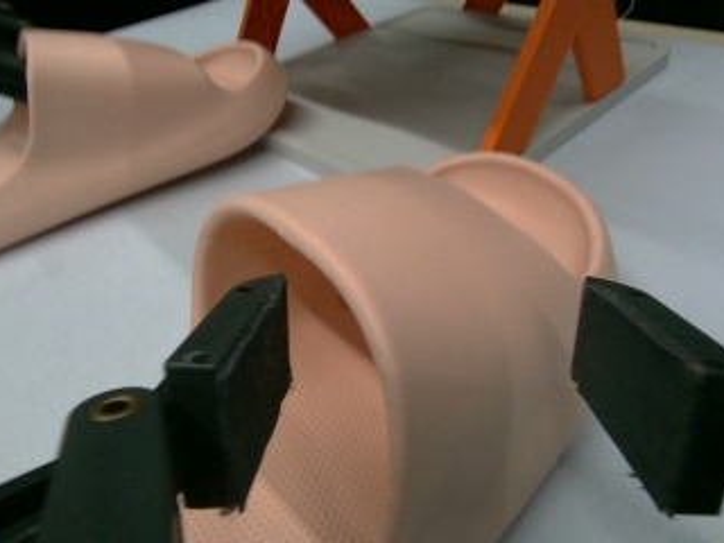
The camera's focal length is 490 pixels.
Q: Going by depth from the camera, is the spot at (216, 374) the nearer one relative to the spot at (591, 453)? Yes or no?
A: yes
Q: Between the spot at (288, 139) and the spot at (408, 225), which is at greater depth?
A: the spot at (288, 139)
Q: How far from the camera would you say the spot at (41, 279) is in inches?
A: 9.8 inches
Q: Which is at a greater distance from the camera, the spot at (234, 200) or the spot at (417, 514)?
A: the spot at (234, 200)
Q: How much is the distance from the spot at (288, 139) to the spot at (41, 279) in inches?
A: 5.9 inches
